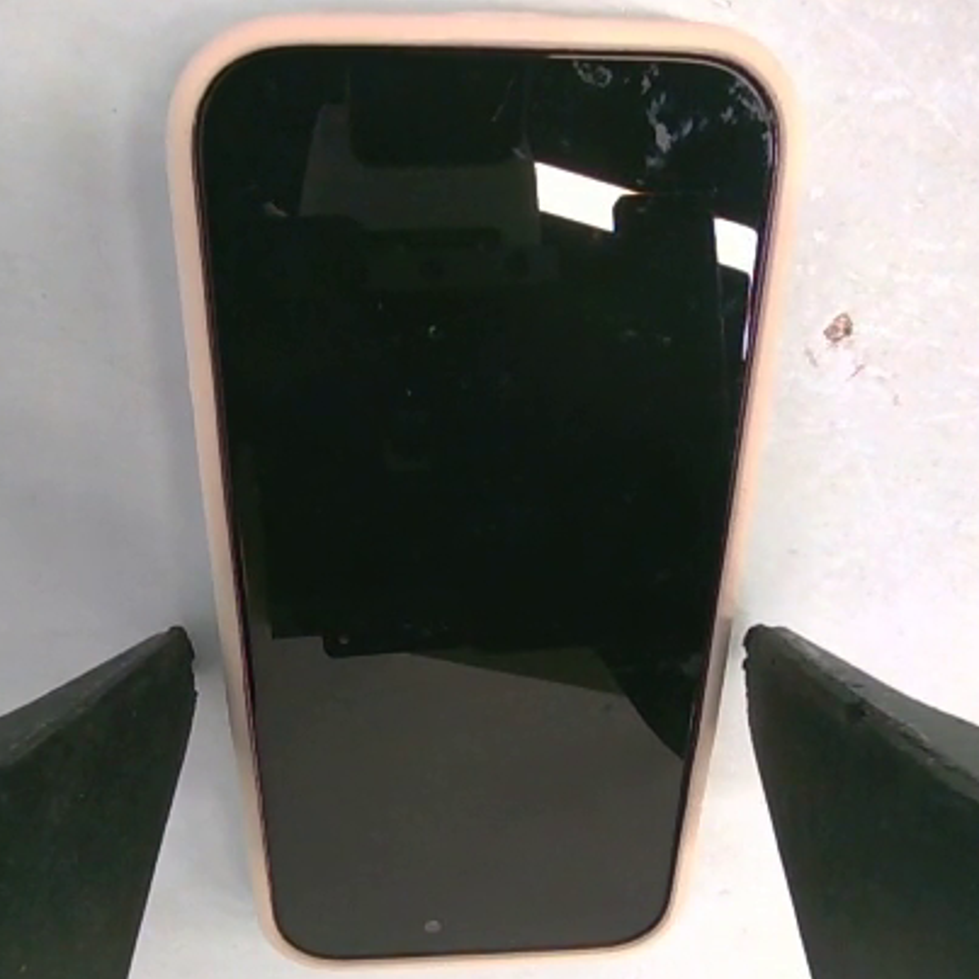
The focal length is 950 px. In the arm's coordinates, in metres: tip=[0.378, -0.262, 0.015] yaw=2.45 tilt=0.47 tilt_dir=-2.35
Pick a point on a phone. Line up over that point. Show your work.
Phone: at (479, 241)
Going straight down, the gripper lands at: (462, 652)
Gap right in the picture ≈ 0.002 m
Gap up in the picture ≈ 0.063 m
Picture right, in the arm's axes = (cos(yaw), sin(yaw)) = (cos(2.45), sin(2.45)) = (-0.770, 0.638)
Picture up, in the arm's axes = (-sin(yaw), cos(yaw)) = (-0.638, -0.770)
Move = gap right * picture right + gap up * picture up = 0.002 * (-0.770, 0.638) + 0.063 * (-0.638, -0.770) = (-0.042, -0.047) m
Target = tip + move = (0.378, -0.262) + (-0.042, -0.047) = (0.336, -0.309) m
Distance to move = sqrt((-0.042)^2 + (-0.047)^2) = 0.063 m
Lined up before the move (within 0.02 m)? 0.063 >= 0.02, so no
